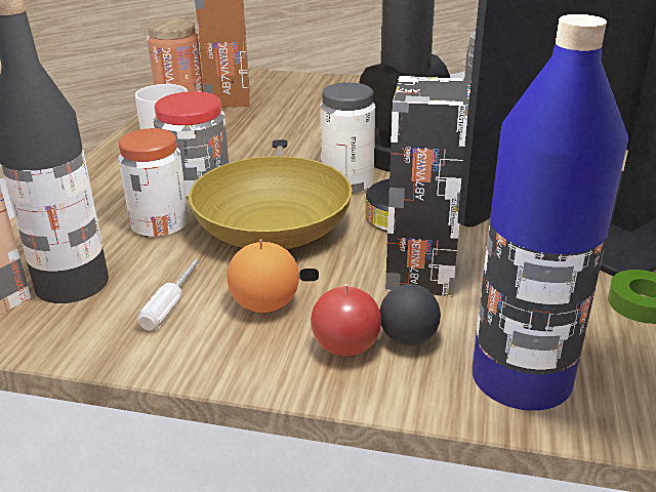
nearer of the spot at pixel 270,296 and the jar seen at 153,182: the spot at pixel 270,296
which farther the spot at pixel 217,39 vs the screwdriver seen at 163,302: the spot at pixel 217,39
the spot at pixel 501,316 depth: 0.579 m
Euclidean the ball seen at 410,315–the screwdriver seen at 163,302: 0.242 m
